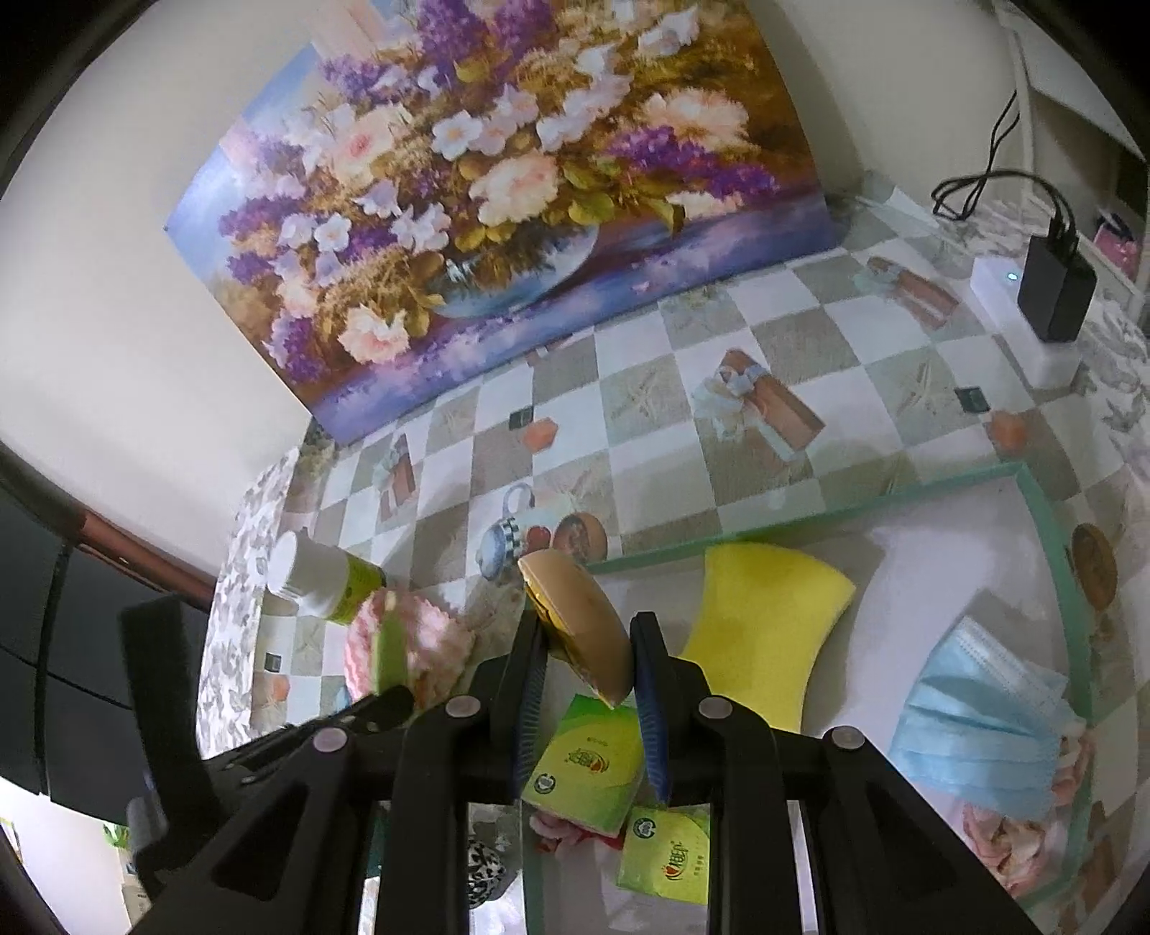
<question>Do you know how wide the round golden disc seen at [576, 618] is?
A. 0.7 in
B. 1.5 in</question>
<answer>A</answer>
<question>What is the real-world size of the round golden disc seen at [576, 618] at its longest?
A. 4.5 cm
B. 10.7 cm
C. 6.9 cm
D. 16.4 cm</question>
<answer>A</answer>
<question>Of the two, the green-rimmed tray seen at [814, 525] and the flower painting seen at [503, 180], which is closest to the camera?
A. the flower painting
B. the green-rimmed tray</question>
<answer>B</answer>
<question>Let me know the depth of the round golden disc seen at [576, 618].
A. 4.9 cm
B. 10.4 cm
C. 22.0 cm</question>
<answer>B</answer>
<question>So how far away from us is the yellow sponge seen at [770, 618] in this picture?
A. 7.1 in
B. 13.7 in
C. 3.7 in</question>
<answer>A</answer>
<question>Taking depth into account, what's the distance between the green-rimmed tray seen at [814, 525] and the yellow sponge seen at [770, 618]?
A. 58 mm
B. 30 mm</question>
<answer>A</answer>
